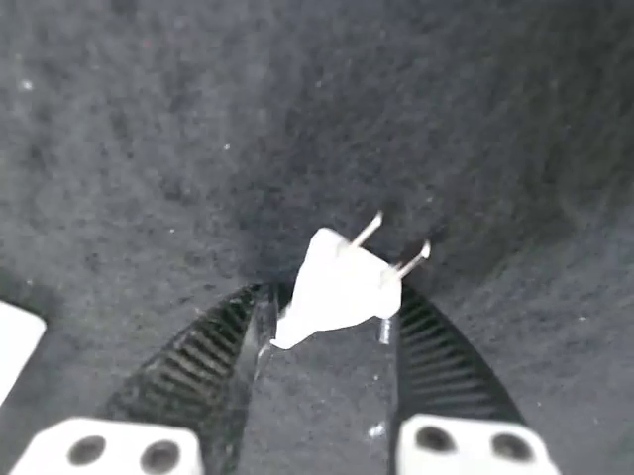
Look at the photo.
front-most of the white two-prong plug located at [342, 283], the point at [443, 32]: The point at [443, 32]
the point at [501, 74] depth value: 0.085 m
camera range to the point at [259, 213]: 0.101 m
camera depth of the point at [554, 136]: 0.092 m
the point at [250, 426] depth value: 0.154 m
